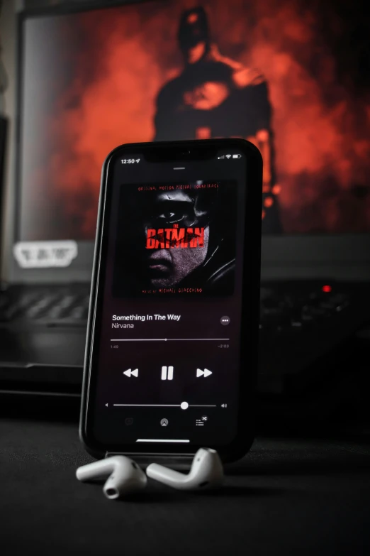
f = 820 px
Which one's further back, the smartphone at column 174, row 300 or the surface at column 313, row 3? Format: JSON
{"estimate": "surface at column 313, row 3"}
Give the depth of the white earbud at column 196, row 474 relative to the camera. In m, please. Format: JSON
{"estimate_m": 0.344}
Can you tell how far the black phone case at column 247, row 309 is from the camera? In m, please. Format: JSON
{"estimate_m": 0.412}
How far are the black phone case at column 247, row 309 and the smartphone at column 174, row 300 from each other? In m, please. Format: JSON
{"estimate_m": 0.038}
